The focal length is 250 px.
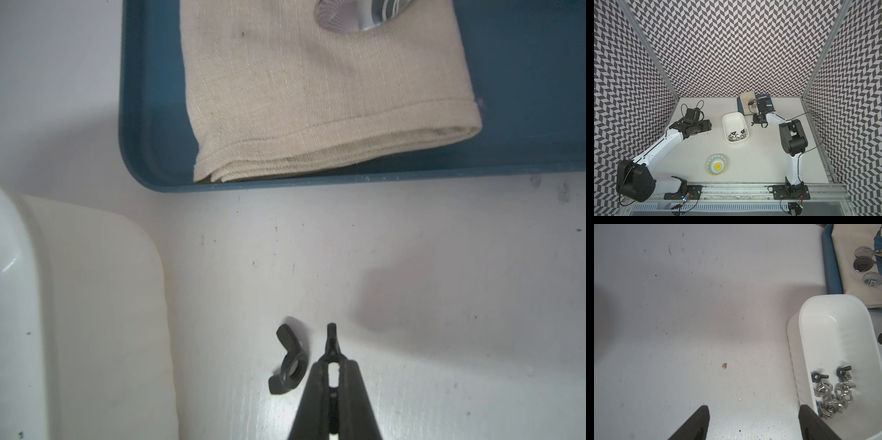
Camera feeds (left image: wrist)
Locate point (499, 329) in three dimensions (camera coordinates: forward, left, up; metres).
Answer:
(0.102, -0.091, -0.045)

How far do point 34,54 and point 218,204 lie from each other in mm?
179

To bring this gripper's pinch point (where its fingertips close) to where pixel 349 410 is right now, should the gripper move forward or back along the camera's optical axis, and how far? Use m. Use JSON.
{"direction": "back", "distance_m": 0.029}

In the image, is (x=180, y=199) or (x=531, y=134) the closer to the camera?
(x=531, y=134)

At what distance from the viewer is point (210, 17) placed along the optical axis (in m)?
0.130

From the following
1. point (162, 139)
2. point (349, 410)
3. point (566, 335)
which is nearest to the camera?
point (349, 410)

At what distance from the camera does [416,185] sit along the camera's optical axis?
116 millimetres

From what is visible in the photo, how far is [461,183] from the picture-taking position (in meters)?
0.110

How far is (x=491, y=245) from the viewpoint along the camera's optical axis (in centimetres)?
10.5

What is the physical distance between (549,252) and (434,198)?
5.1 centimetres

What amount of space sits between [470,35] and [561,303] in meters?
0.117

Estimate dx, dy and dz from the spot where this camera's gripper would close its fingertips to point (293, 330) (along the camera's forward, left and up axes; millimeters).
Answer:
(35, 10, 0)

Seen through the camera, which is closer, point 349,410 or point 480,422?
point 349,410

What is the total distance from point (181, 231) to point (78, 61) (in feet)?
0.446

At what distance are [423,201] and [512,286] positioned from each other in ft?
0.165

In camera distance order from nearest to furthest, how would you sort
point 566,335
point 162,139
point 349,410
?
point 349,410, point 566,335, point 162,139

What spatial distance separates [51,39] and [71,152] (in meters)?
0.079

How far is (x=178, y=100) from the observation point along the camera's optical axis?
14.7cm

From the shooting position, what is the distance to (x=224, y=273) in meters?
0.140

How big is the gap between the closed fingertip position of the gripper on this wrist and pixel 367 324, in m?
0.036

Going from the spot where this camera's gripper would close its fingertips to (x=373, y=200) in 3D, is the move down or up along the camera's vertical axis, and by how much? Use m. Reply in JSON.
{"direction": "up", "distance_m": 0.062}

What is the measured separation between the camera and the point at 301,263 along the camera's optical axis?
12.9 cm

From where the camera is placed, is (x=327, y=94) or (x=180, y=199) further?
(x=180, y=199)

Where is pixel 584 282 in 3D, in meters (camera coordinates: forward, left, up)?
(0.095, -0.122, -0.024)

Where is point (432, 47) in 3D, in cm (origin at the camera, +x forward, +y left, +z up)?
(9.7, -5.6, 6.5)

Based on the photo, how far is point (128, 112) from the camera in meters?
0.152

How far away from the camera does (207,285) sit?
0.467 feet
